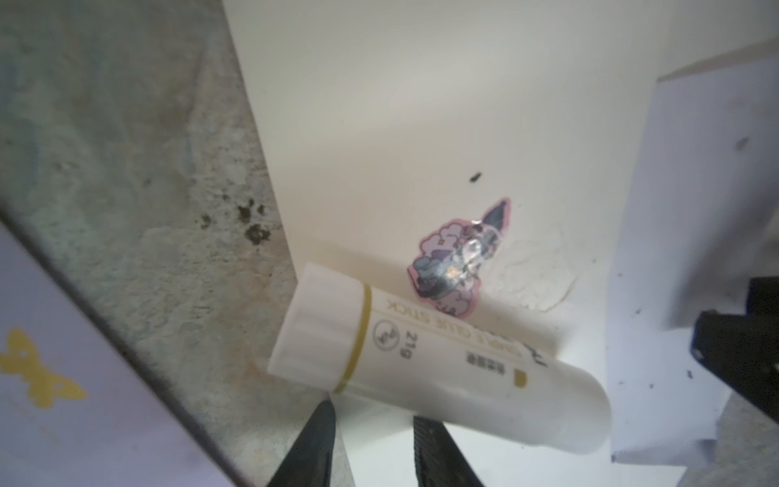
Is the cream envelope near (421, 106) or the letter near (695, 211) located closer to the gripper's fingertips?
the cream envelope

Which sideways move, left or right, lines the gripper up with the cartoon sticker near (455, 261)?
right

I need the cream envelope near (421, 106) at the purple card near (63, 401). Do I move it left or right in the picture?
left

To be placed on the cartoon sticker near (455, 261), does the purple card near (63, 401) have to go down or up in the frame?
up

